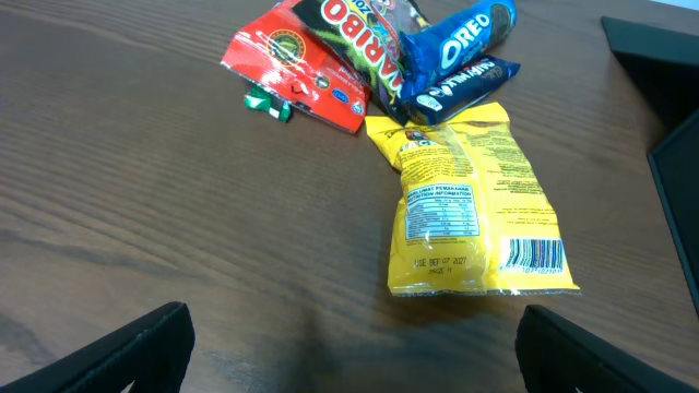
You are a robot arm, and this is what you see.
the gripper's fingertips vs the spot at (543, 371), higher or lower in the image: higher
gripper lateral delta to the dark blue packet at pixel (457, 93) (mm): 84 right
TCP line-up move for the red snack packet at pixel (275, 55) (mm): 57 left, then 51 up
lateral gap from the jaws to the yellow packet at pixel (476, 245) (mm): 68 right
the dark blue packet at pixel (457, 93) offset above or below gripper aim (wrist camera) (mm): 22 up
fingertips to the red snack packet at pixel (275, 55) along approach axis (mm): 212
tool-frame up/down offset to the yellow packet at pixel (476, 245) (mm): 36 down
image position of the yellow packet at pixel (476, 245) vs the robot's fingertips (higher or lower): higher
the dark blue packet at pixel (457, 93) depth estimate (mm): 283
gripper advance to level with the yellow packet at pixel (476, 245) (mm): 91
